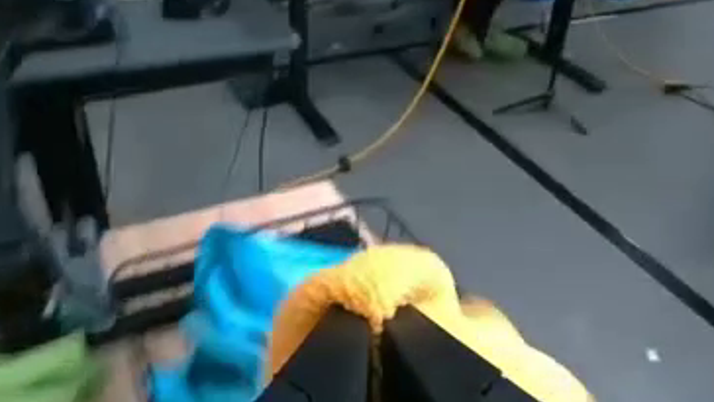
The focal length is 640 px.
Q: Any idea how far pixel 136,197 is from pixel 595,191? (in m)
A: 1.76m.
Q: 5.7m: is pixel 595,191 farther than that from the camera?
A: No.
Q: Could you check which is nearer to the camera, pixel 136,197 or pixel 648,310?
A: Pixel 648,310.
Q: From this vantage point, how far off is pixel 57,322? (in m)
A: 0.62m.
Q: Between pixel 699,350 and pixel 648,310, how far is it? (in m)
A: 0.17m.
